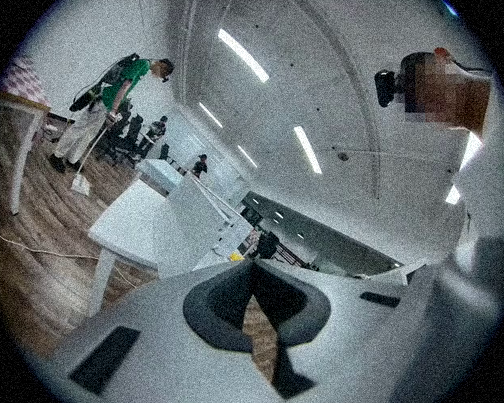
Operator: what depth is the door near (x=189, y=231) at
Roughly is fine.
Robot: about 0.3 metres
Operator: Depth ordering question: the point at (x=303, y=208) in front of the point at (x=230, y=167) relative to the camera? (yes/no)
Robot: yes
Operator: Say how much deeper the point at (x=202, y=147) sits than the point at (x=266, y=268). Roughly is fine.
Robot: about 4.8 metres
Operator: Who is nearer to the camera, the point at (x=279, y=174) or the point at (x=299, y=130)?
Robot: the point at (x=299, y=130)
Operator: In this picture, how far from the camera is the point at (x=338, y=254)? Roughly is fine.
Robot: about 4.7 metres
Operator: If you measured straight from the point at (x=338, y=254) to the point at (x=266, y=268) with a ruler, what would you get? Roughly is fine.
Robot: about 6.6 metres
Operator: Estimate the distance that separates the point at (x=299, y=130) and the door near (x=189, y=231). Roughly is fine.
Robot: about 2.4 metres
